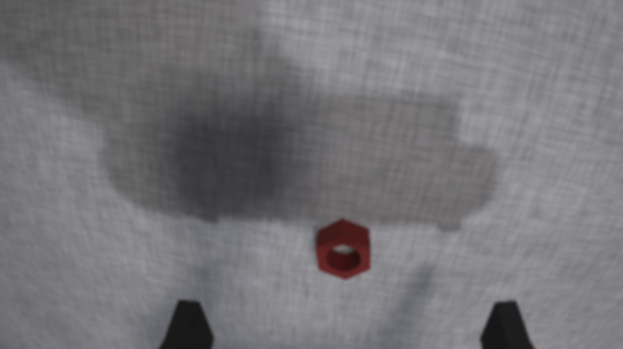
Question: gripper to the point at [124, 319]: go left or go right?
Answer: Left

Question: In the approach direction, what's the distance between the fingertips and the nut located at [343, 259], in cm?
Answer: 4.1 centimeters

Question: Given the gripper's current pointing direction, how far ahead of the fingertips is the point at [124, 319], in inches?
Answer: 1.9 inches

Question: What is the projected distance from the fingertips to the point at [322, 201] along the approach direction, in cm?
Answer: 4.6 centimeters

